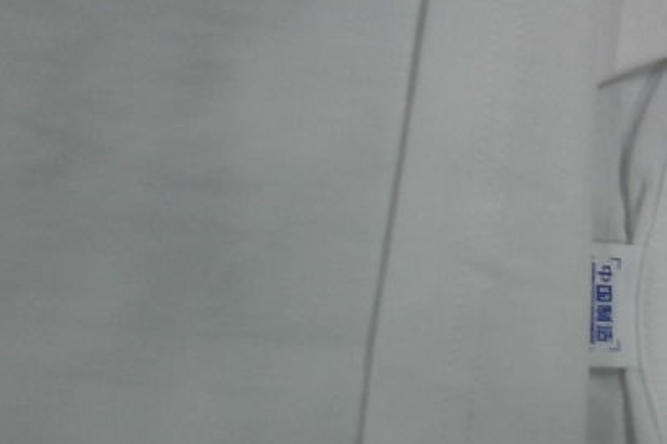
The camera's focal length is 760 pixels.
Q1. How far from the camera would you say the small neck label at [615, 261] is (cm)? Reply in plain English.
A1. The camera is separated from the small neck label at [615, 261] by 18.0 cm.

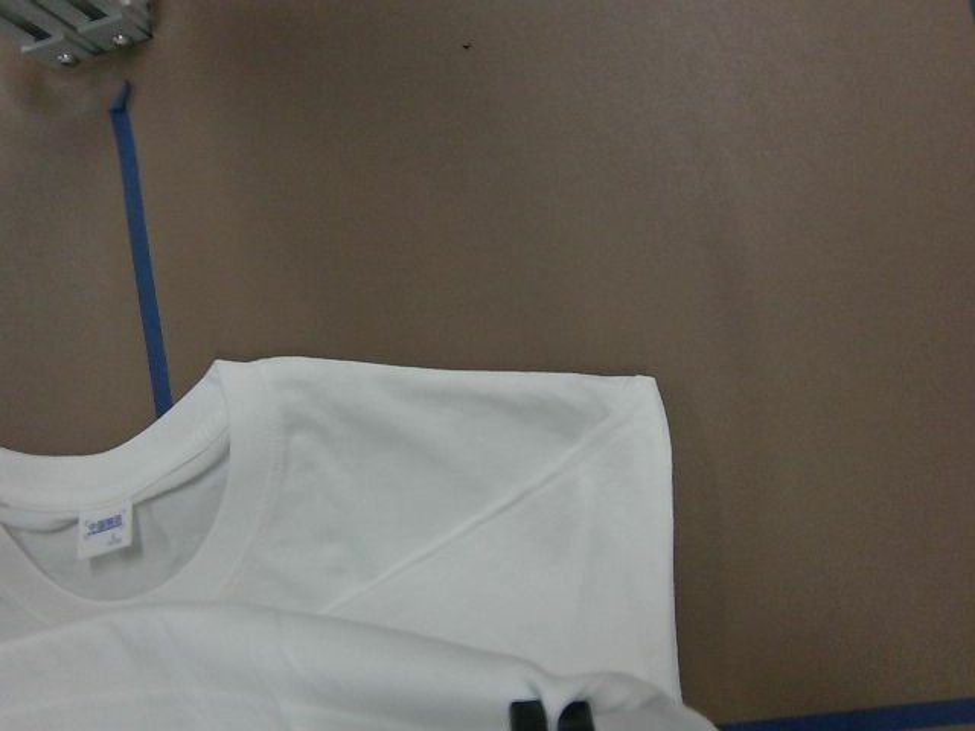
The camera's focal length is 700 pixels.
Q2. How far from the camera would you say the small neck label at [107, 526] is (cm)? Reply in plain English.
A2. The camera is separated from the small neck label at [107, 526] by 35.5 cm.

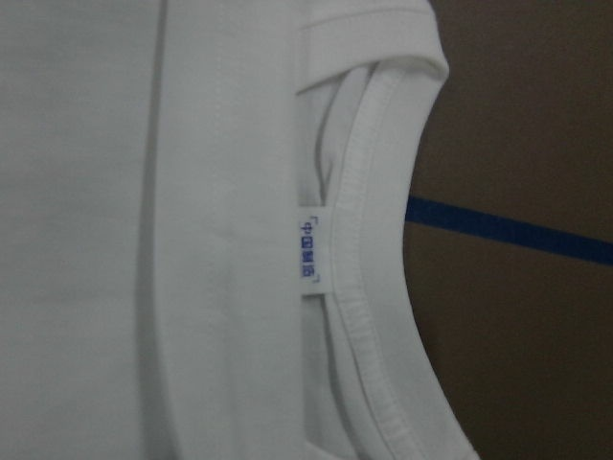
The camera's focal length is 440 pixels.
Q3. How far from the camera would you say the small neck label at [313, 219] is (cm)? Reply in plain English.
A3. The camera is separated from the small neck label at [313, 219] by 15.2 cm.

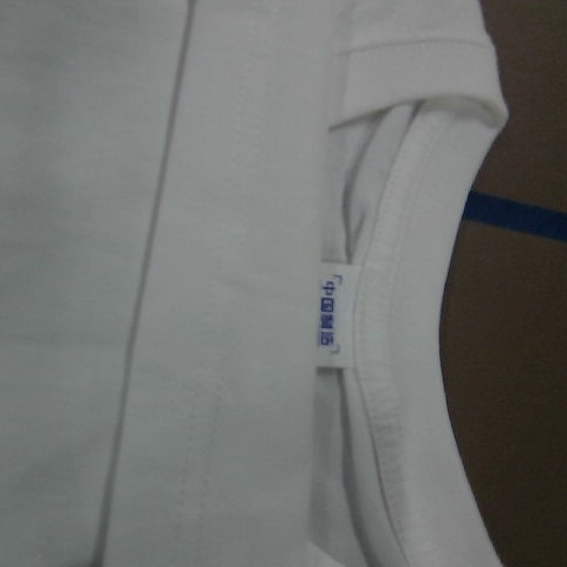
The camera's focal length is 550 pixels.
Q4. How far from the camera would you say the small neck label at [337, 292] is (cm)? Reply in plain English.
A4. The camera is separated from the small neck label at [337, 292] by 15.6 cm.

